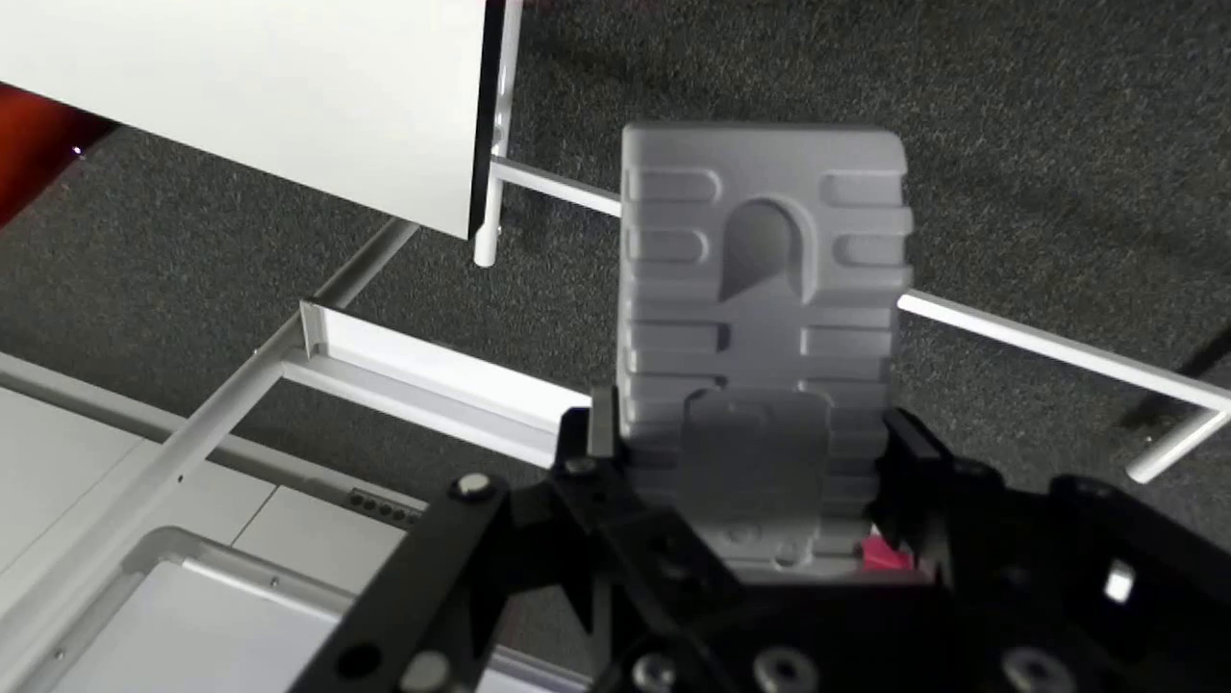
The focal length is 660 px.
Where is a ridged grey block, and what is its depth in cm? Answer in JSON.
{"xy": [766, 218], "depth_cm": 13.2}
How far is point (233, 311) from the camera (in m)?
1.734
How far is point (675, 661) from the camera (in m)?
0.076
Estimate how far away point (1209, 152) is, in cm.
92.9
